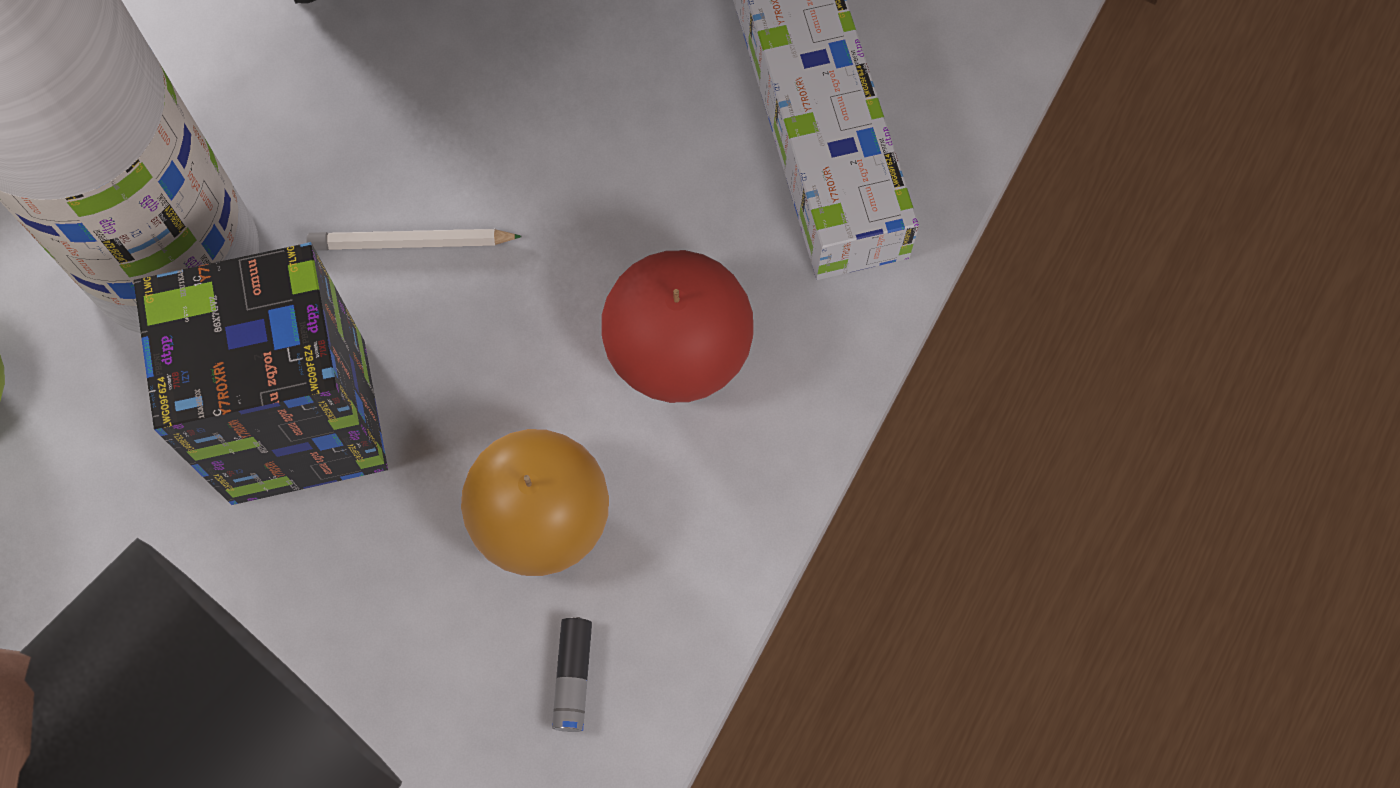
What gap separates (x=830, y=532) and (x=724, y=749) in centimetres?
24.1

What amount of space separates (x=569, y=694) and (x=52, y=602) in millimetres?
249

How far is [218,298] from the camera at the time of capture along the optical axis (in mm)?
694

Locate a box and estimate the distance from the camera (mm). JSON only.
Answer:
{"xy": [259, 374], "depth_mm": 683}

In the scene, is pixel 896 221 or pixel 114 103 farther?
pixel 896 221

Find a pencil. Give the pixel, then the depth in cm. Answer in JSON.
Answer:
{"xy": [408, 239], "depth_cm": 82.5}

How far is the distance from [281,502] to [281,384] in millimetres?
125

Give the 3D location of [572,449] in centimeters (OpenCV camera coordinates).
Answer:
(-5.7, 2.5, 74.5)

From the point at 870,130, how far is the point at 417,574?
305 millimetres

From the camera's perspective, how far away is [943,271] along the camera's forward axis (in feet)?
2.72

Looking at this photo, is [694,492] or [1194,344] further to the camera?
[1194,344]

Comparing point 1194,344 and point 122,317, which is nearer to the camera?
point 122,317

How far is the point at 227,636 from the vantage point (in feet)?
1.31

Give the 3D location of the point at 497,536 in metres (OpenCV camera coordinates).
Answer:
(-0.089, 0.063, 0.731)

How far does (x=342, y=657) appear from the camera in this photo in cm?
76.6

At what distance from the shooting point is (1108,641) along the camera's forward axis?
5.352 feet

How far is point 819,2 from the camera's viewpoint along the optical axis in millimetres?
831

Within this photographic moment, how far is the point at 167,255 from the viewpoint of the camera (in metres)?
0.74

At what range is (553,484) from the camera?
730mm
